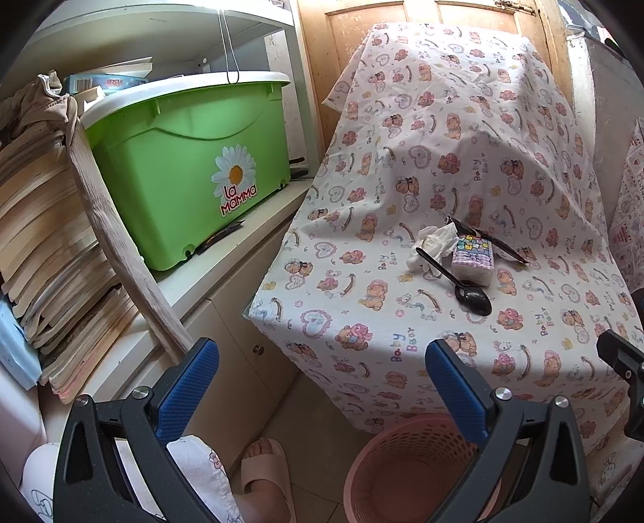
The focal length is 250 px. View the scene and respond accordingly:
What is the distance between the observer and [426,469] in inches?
14.54

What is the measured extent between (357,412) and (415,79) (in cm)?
58.5

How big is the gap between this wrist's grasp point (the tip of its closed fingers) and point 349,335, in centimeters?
10.1

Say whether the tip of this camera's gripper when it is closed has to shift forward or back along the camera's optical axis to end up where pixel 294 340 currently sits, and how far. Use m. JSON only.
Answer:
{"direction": "forward", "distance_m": 0.121}

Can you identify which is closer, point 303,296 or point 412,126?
point 303,296

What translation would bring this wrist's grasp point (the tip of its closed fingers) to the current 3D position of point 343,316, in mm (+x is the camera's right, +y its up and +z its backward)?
(23, -13, -114)

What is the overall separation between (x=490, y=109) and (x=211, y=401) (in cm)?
65.2

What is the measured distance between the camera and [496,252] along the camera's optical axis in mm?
279

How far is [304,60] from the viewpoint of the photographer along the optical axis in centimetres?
41.2

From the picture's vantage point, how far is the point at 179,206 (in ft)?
1.006

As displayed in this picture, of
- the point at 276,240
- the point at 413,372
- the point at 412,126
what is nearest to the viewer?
the point at 413,372

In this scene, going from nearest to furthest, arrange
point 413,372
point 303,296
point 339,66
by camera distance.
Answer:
point 413,372
point 303,296
point 339,66

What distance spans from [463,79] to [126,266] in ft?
1.824

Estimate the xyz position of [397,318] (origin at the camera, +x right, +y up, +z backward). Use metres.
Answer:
(0.075, -0.049, -0.230)

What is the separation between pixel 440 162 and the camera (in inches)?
11.39

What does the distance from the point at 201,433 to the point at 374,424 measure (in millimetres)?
310

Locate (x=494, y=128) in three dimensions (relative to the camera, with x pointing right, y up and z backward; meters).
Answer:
(0.246, 0.199, -0.243)

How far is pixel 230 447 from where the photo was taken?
39.4cm

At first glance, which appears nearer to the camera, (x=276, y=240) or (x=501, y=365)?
(x=501, y=365)

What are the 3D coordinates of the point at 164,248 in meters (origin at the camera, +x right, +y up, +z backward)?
(-0.224, 0.029, -0.303)

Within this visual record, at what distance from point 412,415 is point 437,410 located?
63mm

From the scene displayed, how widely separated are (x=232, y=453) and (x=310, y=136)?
0.740m

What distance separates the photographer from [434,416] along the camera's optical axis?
30.4 centimetres

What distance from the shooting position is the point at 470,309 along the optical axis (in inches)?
8.60

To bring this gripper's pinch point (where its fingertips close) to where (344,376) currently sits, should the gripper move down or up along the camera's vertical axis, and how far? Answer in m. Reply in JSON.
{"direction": "down", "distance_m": 0.091}

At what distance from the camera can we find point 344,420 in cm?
51.4

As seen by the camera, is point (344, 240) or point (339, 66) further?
point (339, 66)
